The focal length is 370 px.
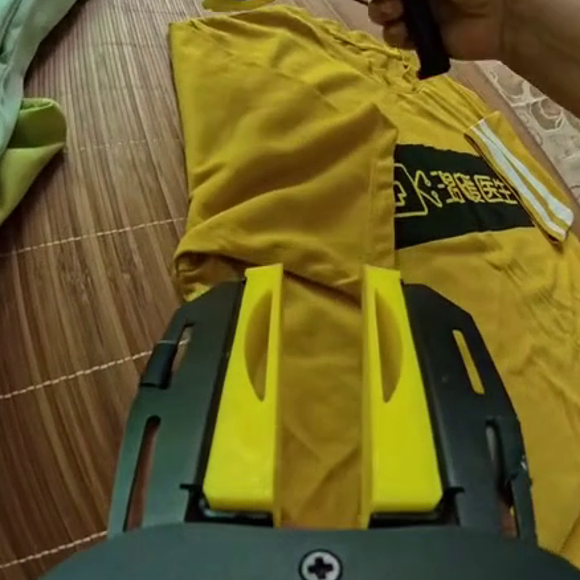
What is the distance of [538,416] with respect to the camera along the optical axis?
24.5 cm

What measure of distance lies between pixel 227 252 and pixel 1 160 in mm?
120

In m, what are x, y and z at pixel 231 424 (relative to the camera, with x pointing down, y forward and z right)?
(0.028, 0.075, -0.013)

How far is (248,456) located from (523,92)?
0.840 meters

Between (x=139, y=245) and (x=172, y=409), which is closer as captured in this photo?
(x=172, y=409)

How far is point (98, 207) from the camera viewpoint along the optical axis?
17.5 centimetres

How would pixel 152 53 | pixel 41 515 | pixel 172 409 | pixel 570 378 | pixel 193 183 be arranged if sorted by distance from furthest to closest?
pixel 570 378 → pixel 152 53 → pixel 193 183 → pixel 41 515 → pixel 172 409

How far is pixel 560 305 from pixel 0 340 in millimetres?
461

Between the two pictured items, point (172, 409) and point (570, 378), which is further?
point (570, 378)

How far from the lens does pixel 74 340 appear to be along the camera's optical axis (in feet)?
0.480

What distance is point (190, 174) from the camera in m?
0.201

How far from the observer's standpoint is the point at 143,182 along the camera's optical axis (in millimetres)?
192

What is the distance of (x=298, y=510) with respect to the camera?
5.73 inches

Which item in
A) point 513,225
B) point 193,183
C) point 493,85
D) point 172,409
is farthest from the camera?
point 493,85

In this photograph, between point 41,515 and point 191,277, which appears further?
point 191,277

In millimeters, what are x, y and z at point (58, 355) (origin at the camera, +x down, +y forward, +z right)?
(28, 141, -98)

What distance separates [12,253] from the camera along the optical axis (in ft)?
0.483

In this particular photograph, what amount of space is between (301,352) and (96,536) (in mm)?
125

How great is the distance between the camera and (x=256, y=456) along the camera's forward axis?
0.069m

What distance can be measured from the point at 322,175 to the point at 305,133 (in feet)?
0.131

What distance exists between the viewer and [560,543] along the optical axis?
0.206m

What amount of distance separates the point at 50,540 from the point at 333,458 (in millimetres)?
128

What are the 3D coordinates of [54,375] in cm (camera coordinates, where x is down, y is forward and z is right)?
(3.6, 13.7, -9.8)
